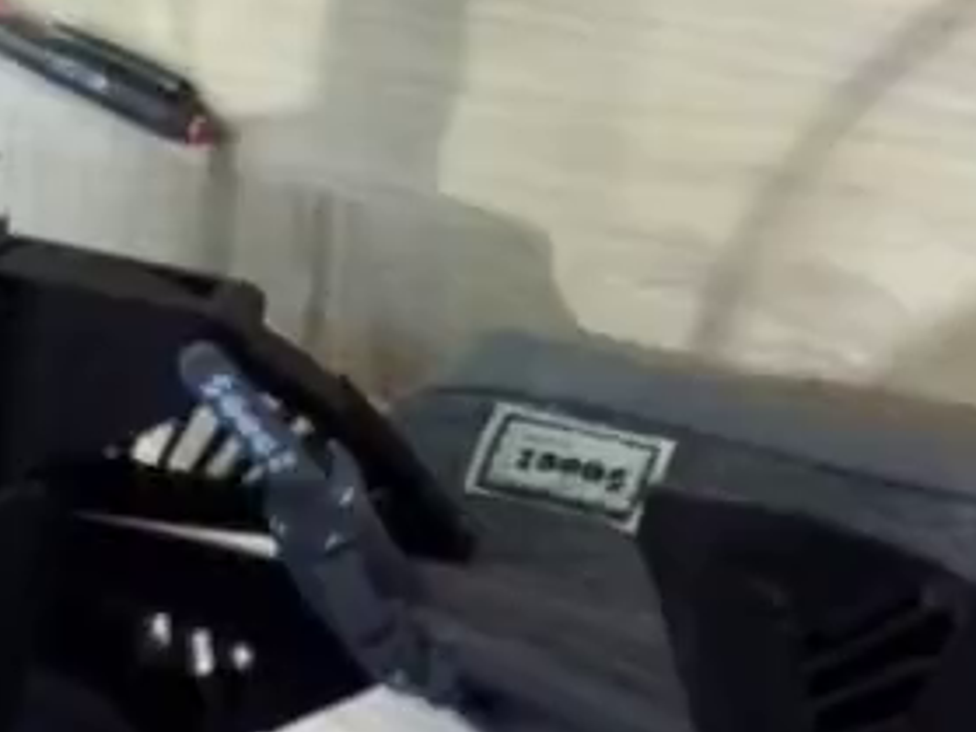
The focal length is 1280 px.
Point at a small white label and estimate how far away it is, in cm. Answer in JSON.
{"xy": [554, 460], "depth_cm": 24.2}
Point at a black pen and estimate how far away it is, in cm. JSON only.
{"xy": [71, 57], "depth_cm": 33.5}
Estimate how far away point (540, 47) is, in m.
0.277
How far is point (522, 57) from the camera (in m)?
0.280
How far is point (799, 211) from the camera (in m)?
0.256
